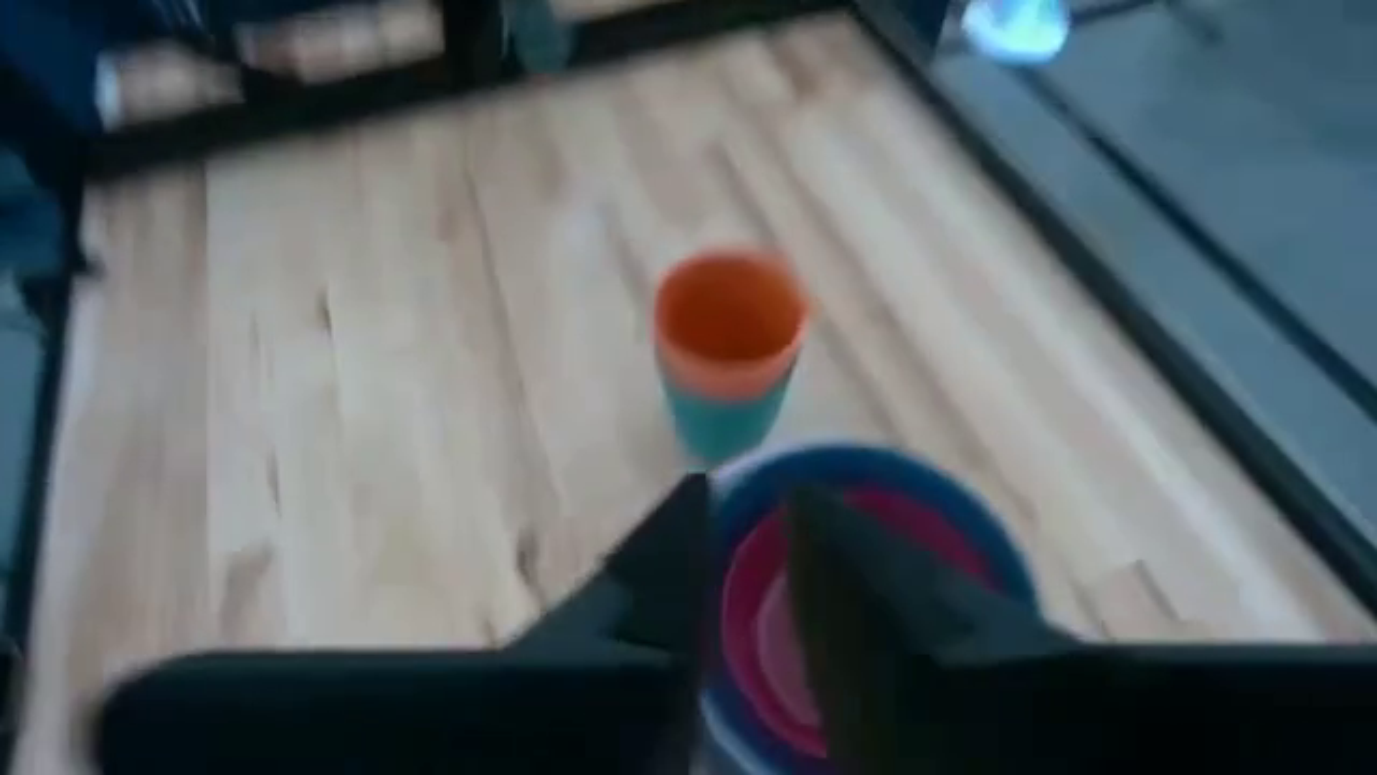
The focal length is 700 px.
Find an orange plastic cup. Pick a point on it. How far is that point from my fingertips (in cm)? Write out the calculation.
Where the fingertips would meet: at (756, 508), depth ≈ 10.9 cm
Orange plastic cup: at (728, 298), depth ≈ 39.7 cm
Ahead = object depth − fingertip depth = 39.7 − 10.9 = 28.8 cm
Right of the fingertips ≈ 1.2 cm
Down from the fingertips ≈ -7.0 cm
Straight-line distance = √(ahead² + right² + down²) = √(28.8² + 1.2² + (-7.0)²) = 29.7 cm
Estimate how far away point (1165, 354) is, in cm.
48.3
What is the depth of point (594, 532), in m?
0.43
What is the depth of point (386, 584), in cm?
42.1
